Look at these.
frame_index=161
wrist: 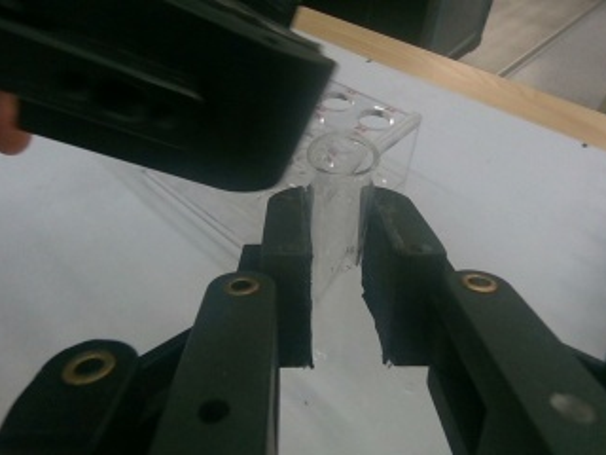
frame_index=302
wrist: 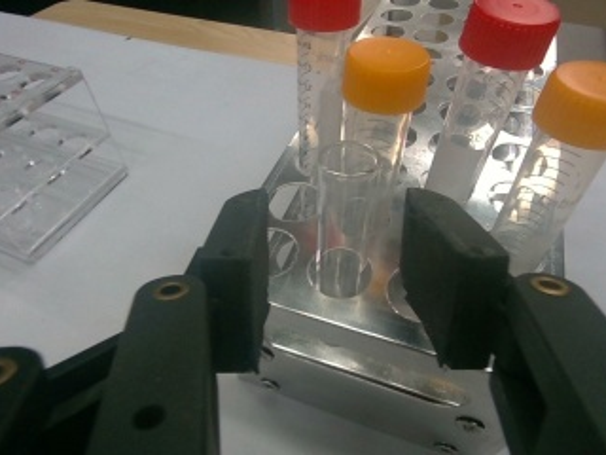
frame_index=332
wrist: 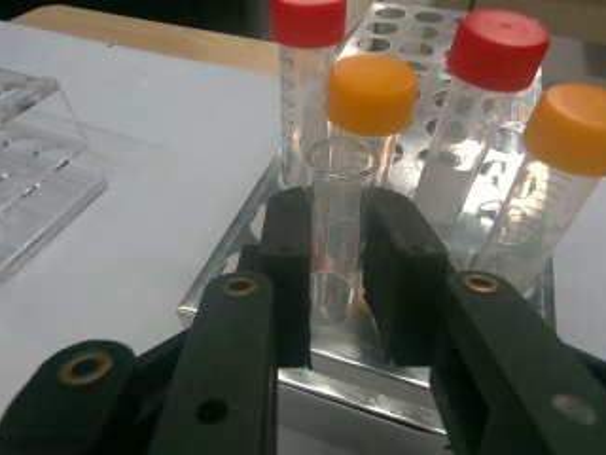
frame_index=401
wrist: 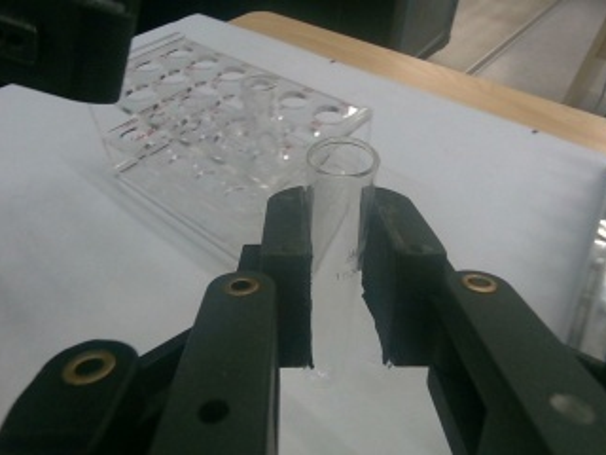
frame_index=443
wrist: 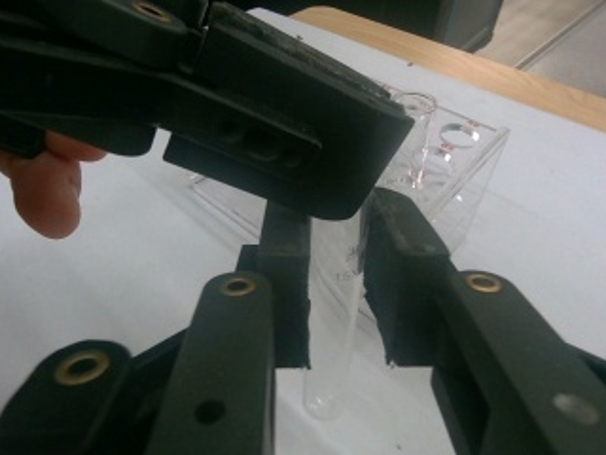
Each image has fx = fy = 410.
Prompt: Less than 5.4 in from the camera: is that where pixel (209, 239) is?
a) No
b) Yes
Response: a

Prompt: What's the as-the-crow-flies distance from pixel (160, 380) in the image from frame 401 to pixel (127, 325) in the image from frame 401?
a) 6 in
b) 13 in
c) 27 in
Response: a

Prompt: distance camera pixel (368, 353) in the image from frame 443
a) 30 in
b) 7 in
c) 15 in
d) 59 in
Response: b

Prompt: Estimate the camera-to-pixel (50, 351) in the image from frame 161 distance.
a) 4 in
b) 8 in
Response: b

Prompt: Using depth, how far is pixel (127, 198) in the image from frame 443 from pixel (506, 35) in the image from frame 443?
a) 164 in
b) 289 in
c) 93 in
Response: c

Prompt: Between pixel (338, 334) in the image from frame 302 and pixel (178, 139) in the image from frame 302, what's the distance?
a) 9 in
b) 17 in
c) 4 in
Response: a

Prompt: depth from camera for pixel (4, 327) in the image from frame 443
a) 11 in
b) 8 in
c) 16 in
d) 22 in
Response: b

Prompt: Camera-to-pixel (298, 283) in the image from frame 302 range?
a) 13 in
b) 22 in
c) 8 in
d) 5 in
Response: d

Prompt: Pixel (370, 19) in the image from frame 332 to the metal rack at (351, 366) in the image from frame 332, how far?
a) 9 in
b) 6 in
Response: a

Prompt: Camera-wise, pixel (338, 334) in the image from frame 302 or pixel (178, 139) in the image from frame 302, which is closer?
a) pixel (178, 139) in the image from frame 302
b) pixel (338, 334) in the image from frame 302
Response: b

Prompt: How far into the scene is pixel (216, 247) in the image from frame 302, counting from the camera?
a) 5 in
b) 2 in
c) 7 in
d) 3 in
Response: d

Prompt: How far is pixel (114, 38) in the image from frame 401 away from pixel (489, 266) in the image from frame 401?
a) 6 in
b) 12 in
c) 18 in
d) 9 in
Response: d

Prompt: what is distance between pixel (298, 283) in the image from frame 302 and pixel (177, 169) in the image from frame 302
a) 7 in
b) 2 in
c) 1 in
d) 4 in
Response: a

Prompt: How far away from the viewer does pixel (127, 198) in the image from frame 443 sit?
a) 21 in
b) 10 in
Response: b

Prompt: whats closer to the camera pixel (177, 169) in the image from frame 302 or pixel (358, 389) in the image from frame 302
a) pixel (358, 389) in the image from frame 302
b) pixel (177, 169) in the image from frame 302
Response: a

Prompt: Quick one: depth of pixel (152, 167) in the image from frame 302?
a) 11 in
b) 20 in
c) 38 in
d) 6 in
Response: a

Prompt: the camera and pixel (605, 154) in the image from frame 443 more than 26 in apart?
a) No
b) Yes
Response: a

